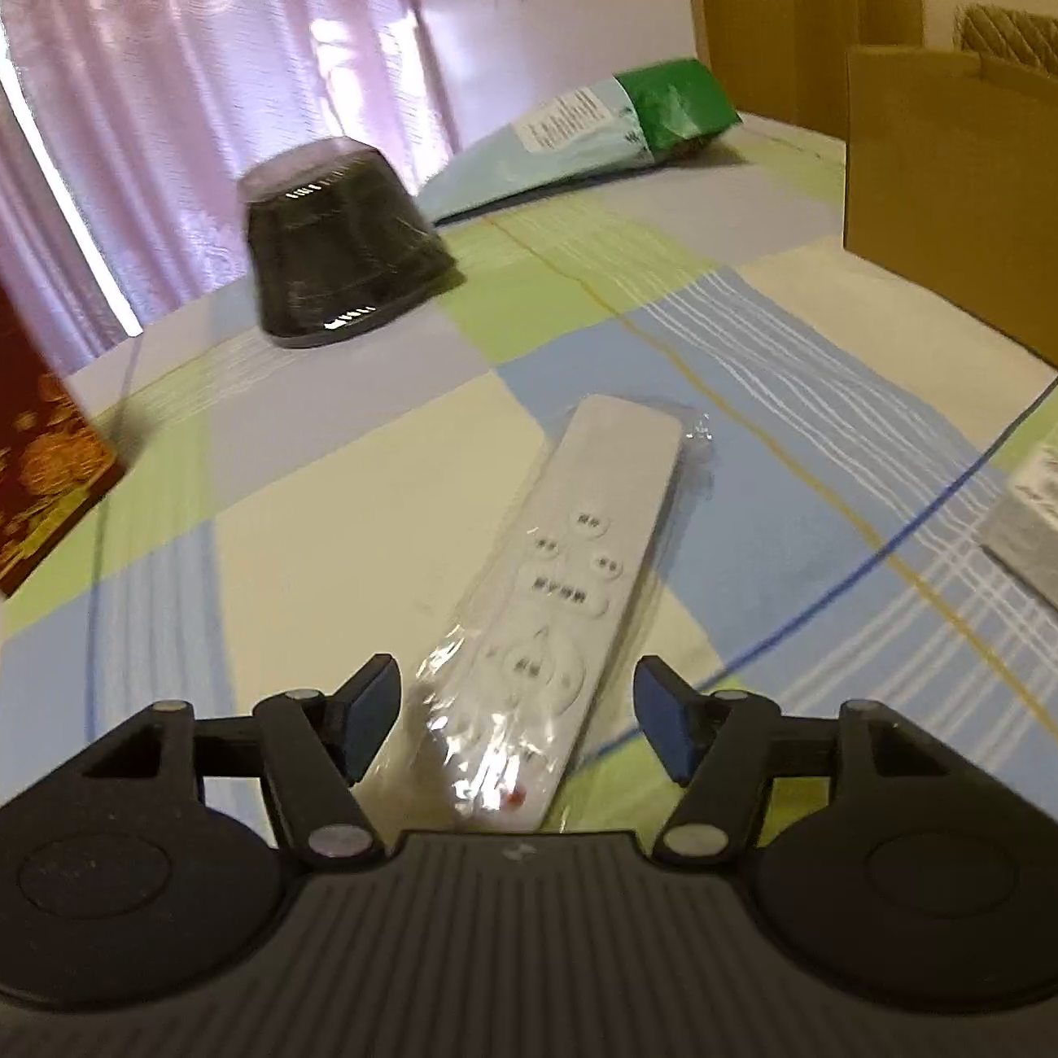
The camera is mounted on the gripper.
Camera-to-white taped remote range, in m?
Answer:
0.171 metres.
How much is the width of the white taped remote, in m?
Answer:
0.042 metres.
